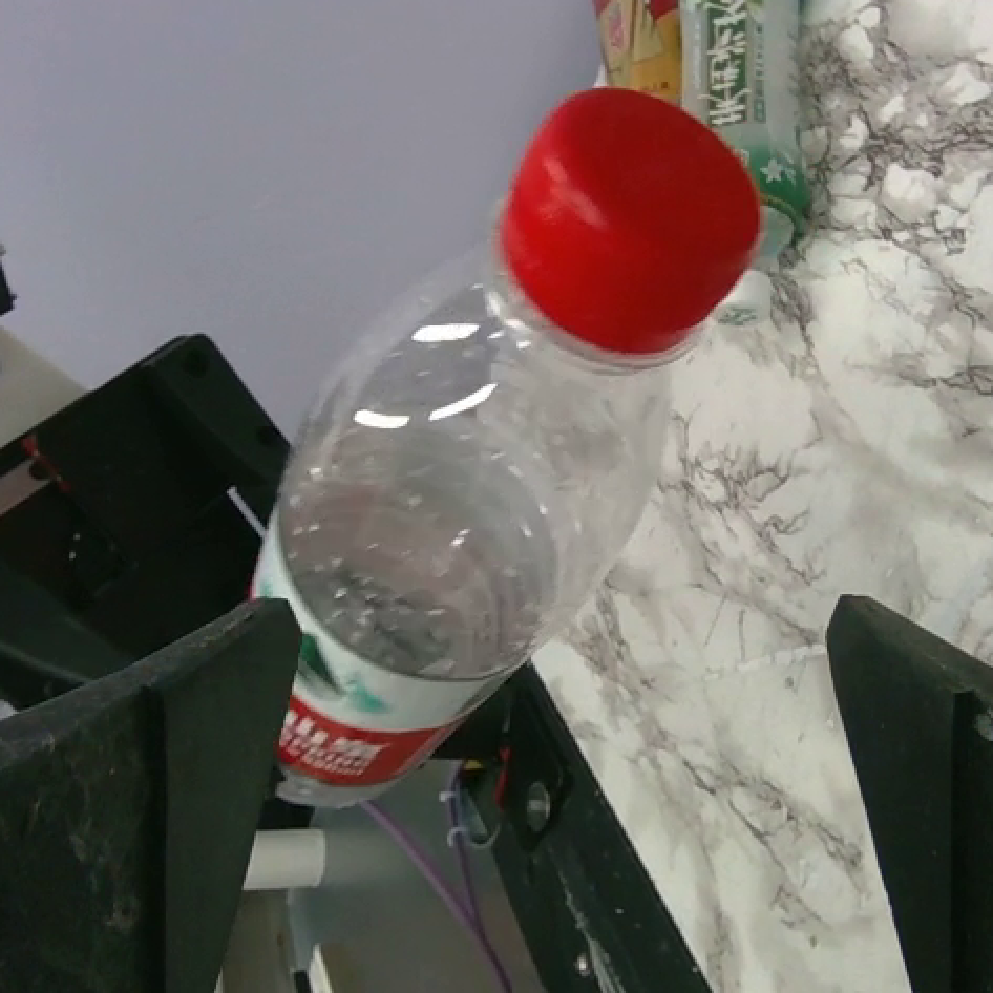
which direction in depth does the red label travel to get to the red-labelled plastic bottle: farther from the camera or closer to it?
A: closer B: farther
A
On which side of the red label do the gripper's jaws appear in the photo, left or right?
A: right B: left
A
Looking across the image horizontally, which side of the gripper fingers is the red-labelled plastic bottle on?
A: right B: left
B
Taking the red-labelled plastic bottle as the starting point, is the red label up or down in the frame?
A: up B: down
B
